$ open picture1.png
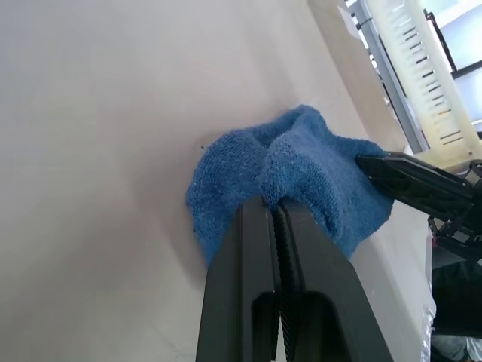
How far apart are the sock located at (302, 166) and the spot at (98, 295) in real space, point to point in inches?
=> ~3 inches
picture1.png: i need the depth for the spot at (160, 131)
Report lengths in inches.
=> ~5 inches
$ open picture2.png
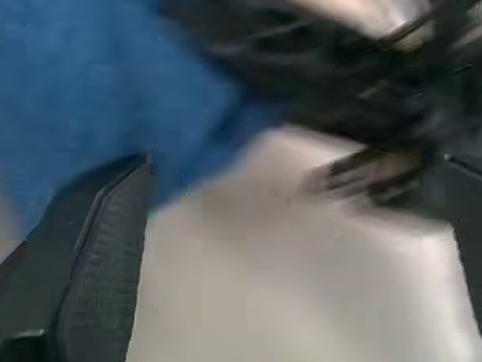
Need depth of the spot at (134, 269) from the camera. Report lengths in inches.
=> ~3 inches
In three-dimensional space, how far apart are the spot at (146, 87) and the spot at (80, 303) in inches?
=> ~2 inches
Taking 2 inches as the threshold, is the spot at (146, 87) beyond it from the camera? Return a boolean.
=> true
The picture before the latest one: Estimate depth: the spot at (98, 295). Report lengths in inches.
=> ~3 inches
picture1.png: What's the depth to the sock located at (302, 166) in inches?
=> ~4 inches
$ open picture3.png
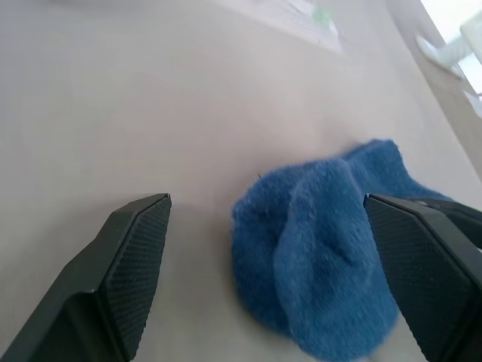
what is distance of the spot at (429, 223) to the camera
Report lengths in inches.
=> ~3 inches
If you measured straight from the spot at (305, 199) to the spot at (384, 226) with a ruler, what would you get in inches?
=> ~1 inch
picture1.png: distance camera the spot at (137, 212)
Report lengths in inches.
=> ~4 inches
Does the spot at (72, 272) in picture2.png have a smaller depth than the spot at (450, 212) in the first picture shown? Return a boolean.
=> true
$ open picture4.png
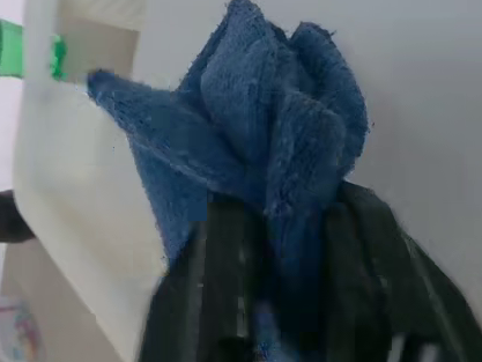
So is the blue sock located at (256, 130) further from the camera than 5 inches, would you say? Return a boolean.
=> false
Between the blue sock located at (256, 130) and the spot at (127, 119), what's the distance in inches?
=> ~1 inch
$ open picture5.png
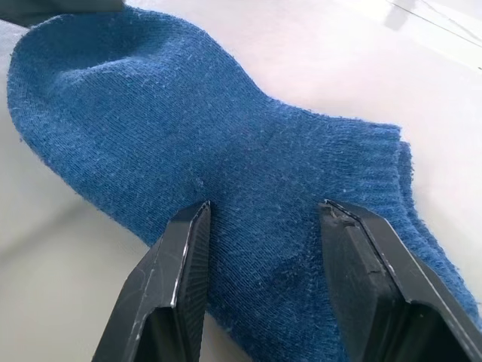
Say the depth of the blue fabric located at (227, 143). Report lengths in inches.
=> ~4 inches
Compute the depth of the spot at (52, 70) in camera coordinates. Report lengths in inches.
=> ~5 inches
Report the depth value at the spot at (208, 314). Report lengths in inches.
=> ~4 inches
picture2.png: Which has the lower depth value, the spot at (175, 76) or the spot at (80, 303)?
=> the spot at (80, 303)
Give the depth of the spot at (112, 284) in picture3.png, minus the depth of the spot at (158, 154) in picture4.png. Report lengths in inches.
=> -1 inch
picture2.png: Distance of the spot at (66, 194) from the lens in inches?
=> ~3 inches
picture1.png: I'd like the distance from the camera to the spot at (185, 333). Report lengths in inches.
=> ~4 inches
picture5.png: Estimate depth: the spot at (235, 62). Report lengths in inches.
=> ~5 inches
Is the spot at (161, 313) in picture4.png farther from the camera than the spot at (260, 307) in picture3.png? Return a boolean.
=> false
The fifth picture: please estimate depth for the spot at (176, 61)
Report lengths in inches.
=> ~5 inches
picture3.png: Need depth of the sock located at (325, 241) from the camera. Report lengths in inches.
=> ~4 inches
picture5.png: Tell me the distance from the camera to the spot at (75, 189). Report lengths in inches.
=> ~4 inches
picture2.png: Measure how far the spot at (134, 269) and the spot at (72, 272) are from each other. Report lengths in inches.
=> ~1 inch
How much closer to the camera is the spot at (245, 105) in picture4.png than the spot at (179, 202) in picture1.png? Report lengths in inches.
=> 1 inch
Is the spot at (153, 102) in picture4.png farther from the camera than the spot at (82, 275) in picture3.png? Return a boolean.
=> true
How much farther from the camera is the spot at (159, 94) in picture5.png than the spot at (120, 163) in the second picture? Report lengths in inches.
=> 1 inch
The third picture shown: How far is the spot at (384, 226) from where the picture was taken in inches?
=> ~3 inches
